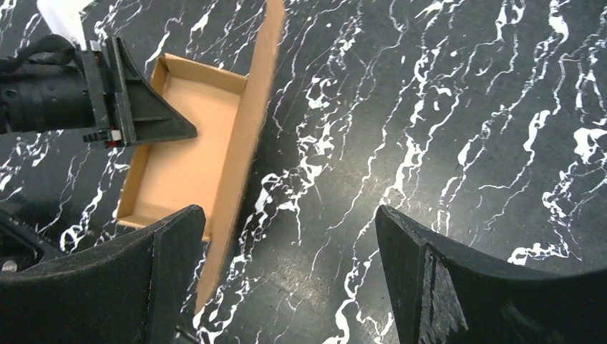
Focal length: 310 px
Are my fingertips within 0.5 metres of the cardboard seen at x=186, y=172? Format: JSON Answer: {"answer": true}
